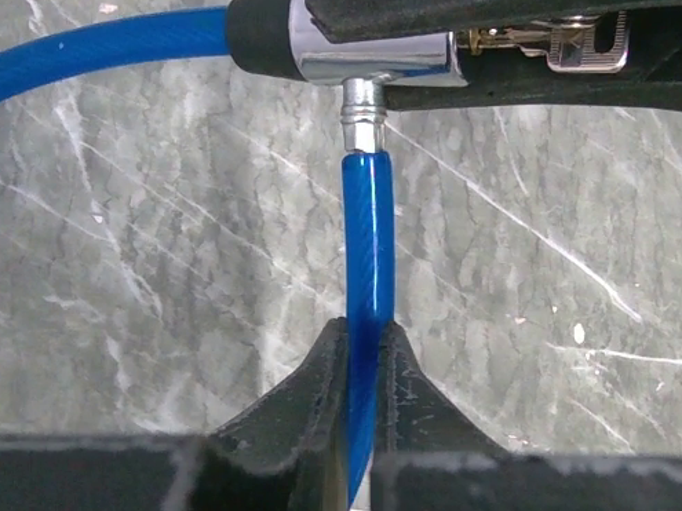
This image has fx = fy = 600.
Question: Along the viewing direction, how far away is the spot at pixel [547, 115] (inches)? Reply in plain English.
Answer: The camera sees the spot at pixel [547, 115] at a depth of 10.2 inches.

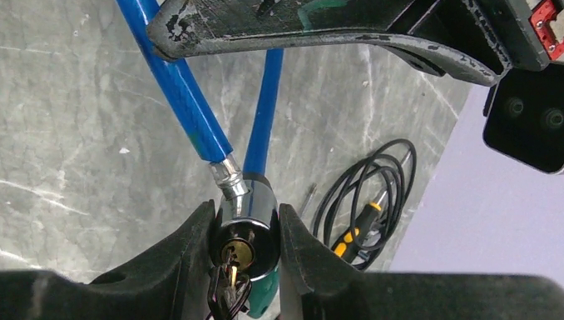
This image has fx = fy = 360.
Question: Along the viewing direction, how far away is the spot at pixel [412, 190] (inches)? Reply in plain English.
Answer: The camera sees the spot at pixel [412, 190] at a depth of 22.3 inches.

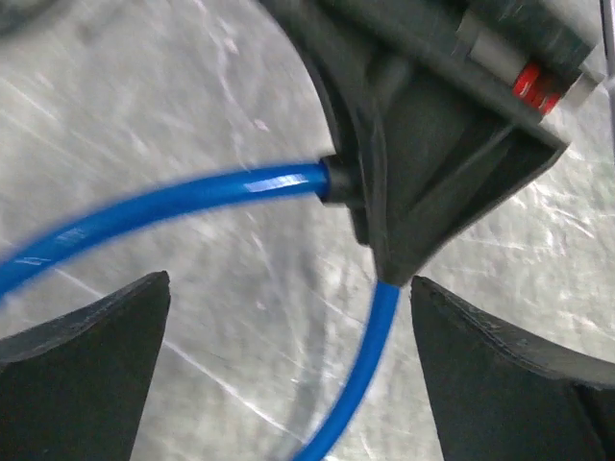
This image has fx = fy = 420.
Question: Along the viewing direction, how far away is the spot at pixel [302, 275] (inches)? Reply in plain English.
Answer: The camera sees the spot at pixel [302, 275] at a depth of 10.5 inches.

